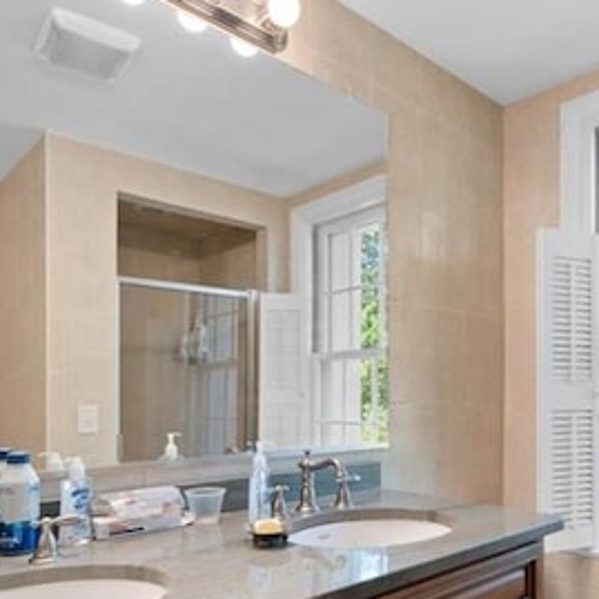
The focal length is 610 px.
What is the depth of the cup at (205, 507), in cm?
144.5
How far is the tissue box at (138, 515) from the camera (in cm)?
130.6
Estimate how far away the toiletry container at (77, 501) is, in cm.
122.4
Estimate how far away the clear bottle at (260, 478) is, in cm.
148.4
